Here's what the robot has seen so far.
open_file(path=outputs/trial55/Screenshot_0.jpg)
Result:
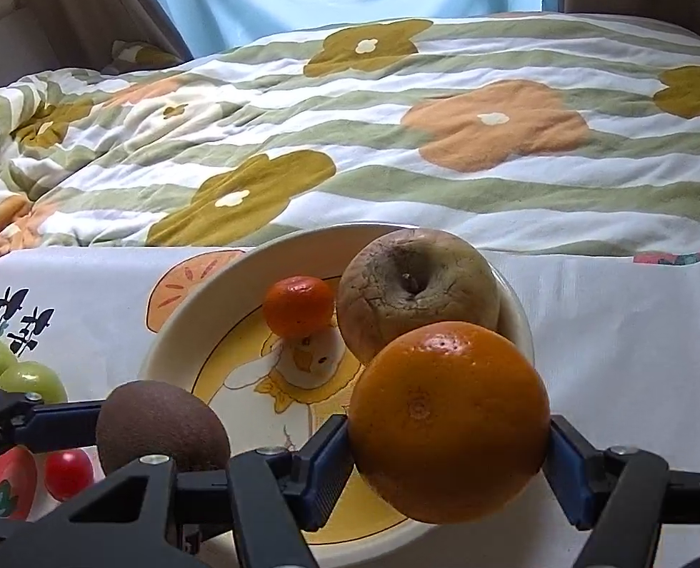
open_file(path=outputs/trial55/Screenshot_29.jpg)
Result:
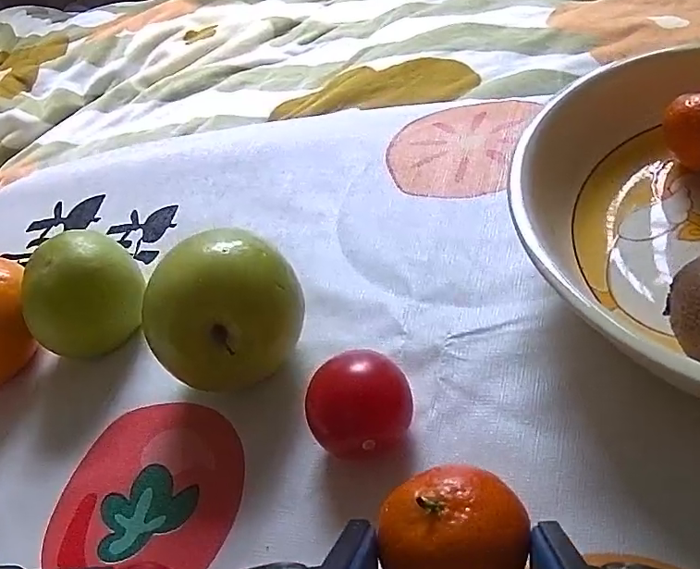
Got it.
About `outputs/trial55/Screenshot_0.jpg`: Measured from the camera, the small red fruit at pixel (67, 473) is 24.7 centimetres away.
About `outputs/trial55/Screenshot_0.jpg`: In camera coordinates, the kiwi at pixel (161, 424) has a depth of 16.7 centimetres.
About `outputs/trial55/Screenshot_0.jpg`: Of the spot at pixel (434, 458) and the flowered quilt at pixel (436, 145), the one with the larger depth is the flowered quilt at pixel (436, 145).
